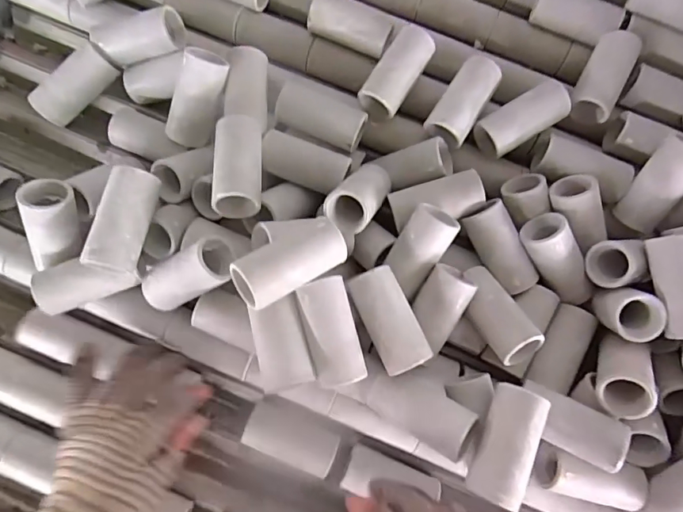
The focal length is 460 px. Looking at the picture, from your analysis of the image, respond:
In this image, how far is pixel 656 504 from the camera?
0.373 m

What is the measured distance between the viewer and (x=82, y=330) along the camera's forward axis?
0.418 metres

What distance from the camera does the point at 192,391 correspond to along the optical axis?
15.80 inches

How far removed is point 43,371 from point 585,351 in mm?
489

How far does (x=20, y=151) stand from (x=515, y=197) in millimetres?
502

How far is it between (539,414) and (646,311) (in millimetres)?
137

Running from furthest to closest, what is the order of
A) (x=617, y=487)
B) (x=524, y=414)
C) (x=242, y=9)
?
(x=242, y=9) > (x=617, y=487) > (x=524, y=414)

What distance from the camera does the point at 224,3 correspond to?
473mm

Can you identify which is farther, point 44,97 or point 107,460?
point 44,97

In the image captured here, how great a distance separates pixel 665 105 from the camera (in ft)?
1.447

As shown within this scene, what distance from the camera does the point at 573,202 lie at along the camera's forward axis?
15.97 inches

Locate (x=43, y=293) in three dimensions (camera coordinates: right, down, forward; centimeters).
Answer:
(-24.7, 3.1, 38.1)

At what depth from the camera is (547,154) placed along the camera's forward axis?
0.430 metres

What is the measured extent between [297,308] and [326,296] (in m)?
0.026

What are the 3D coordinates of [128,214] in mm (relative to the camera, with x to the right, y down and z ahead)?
(-167, -33, 361)

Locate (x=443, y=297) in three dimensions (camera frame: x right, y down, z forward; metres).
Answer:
(0.084, 0.034, 0.378)

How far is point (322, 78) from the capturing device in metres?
0.482

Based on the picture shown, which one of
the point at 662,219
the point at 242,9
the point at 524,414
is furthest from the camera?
the point at 242,9

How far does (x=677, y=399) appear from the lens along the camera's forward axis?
0.390 m

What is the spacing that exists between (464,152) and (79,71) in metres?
0.382

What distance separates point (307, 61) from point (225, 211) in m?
0.202

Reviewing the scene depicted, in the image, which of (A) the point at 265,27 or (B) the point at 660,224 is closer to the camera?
(B) the point at 660,224

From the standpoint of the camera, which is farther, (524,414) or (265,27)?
(265,27)
